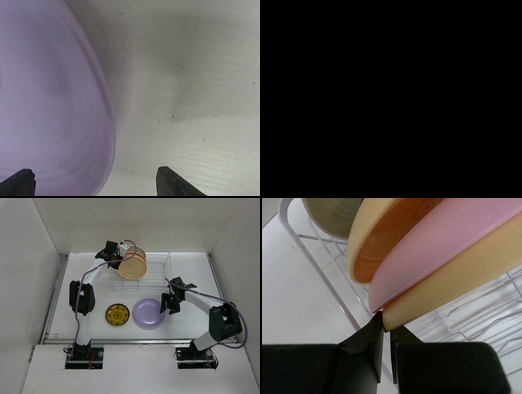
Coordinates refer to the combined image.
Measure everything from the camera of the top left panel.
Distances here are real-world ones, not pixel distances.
Prompt: Kindly provide the distance between the spot at (235,102) and the spot at (256,155).
Response: 3 centimeters

Prompt: Kindly provide the distance between the spot at (131,126) and the spot at (36,98).
Response: 6 centimeters

Prompt: Kindly provide the distance between the spot at (88,123) and the spot at (22,159).
Response: 7 centimeters

Prompt: Out of the spot at (200,38) and the spot at (36,98), which is closer in?
Response: the spot at (200,38)

Prompt: Can you see whether the spot at (131,126) or the spot at (22,159) is farther from the camera?
Response: the spot at (22,159)

